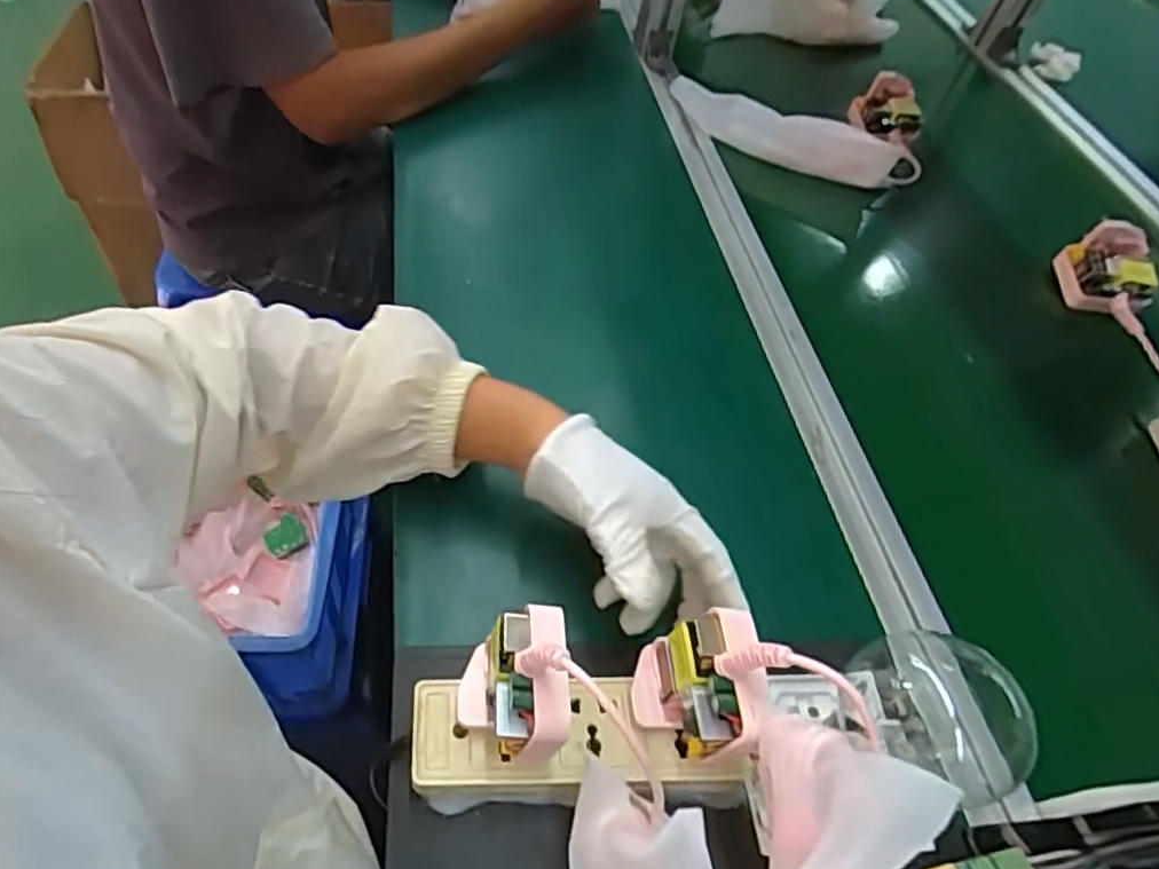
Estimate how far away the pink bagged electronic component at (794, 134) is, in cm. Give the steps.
Opposite edges: (674, 98), (921, 169)
True size ≈ 26.3 cm
Size in the image = √((921 - 674)² + (169 - 98)²) = 257 px
Focal length ≈ 690 px
Depth = focal length × true size / size in the image = 690 × 26.3 / 257 = 70.6 cm
